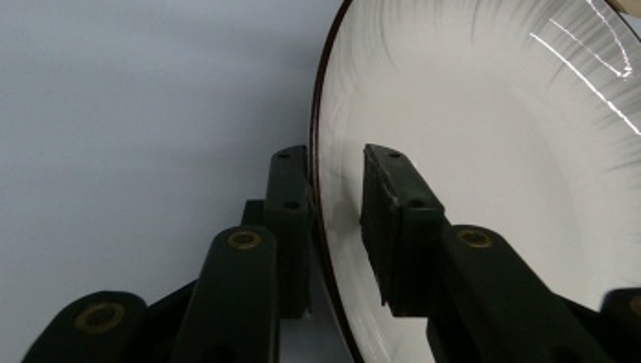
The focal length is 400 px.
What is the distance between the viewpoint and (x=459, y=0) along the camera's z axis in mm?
139

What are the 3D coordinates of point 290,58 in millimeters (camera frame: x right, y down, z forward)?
(-10, -40, 129)

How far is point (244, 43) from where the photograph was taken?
123mm

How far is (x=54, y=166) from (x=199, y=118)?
38 millimetres

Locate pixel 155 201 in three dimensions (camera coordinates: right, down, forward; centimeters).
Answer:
(-4.2, 0.5, 10.0)

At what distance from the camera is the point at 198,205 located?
0.104m

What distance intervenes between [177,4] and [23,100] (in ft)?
0.166

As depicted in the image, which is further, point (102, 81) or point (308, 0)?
point (308, 0)

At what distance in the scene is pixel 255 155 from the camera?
0.115m

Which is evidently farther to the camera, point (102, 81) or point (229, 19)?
point (229, 19)

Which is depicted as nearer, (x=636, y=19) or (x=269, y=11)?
(x=269, y=11)

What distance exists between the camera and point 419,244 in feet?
0.247

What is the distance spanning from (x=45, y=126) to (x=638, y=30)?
29.0cm

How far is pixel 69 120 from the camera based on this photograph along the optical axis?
96 millimetres

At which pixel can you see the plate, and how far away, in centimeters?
(516, 172), 15.6 centimeters

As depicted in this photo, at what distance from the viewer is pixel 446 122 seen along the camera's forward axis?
0.466 feet

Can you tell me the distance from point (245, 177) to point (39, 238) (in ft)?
0.166

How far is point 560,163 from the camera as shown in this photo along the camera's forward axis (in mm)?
166
